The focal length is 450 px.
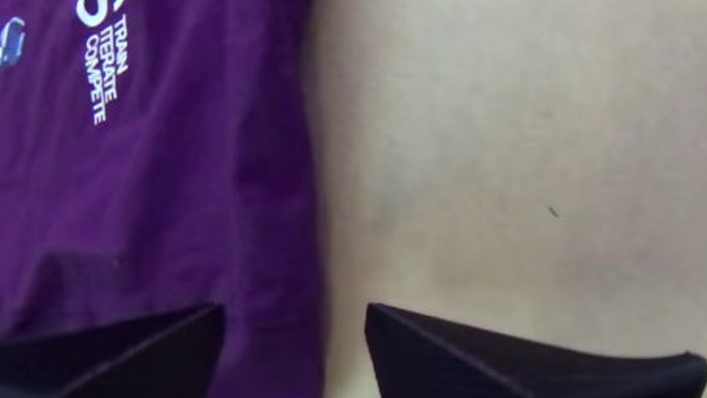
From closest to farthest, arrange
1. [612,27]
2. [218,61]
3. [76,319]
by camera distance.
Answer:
[612,27] < [218,61] < [76,319]

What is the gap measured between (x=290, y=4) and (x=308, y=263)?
7.7cm

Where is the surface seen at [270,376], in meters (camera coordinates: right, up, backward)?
(-0.025, -0.057, -0.133)

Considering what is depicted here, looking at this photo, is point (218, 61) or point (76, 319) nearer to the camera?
point (218, 61)

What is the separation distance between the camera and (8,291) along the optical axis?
166 millimetres

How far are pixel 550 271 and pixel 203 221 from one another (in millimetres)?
110

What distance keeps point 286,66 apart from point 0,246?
17.8cm

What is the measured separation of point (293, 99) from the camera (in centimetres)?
12.1

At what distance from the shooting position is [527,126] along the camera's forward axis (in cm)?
11.9

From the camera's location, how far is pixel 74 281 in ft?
0.510

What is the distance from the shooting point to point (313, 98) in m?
0.136

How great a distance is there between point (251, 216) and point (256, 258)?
1.2 centimetres

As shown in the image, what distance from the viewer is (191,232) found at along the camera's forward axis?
5.62 inches

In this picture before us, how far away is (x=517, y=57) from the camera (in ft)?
0.387

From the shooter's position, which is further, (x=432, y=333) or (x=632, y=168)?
(x=632, y=168)

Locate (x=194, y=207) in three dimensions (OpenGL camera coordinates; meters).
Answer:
(-0.053, -0.003, -0.142)

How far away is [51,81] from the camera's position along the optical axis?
16.2 cm

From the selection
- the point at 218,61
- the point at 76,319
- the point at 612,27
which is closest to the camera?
the point at 612,27

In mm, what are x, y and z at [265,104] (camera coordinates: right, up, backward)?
(-23, 26, -118)

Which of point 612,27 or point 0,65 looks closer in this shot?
point 612,27

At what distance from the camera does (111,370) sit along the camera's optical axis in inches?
1.94

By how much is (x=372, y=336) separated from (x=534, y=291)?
52mm

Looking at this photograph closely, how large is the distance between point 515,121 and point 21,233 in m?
0.212
